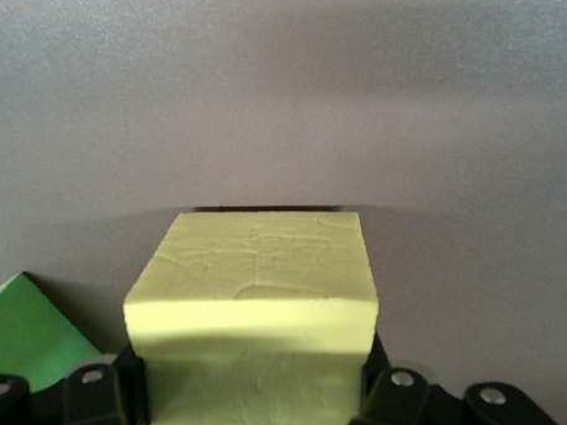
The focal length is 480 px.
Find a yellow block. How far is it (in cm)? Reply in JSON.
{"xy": [250, 309], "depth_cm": 11.4}
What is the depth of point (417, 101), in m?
0.170
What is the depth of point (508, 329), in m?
0.196
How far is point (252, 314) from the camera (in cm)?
11.4
